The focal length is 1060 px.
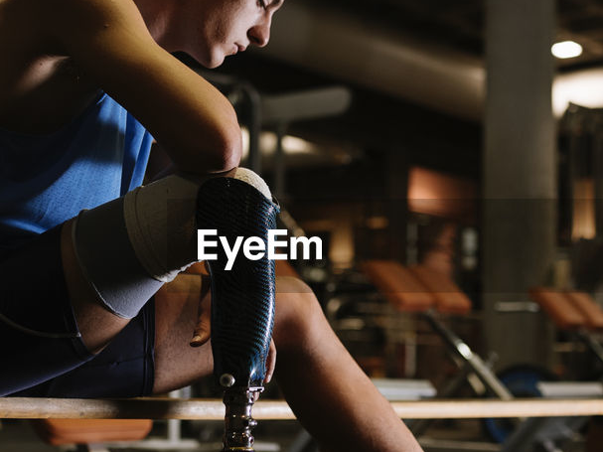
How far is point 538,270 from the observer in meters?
5.92

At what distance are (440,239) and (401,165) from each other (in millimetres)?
886

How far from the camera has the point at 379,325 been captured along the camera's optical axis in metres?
6.59

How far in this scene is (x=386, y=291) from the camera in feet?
14.2

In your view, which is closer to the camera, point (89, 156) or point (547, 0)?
point (89, 156)

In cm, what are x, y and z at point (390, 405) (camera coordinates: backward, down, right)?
(-145, 25, 12)

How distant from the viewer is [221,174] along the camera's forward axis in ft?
3.73

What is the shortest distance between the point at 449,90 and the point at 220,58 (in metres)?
7.07

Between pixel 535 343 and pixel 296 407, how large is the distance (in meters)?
4.65

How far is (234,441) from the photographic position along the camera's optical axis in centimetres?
117

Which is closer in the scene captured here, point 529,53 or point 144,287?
point 144,287

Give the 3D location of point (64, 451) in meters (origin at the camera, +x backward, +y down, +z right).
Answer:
(-3.74, 0.79, -0.83)

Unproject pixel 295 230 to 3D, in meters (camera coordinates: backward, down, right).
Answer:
(-4.36, 0.02, -0.02)

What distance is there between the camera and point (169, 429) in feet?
13.4

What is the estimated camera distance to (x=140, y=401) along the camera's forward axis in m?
1.35

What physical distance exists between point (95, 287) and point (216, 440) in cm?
351

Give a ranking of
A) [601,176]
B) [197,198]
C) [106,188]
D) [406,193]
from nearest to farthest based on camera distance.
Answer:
[197,198] < [106,188] < [601,176] < [406,193]

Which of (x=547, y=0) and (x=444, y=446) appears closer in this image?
(x=444, y=446)

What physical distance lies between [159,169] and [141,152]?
0.12 meters

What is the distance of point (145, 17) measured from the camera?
132cm

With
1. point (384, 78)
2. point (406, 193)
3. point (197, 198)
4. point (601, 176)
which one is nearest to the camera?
point (197, 198)

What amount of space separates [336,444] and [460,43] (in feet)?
29.1

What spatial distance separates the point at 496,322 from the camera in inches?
236
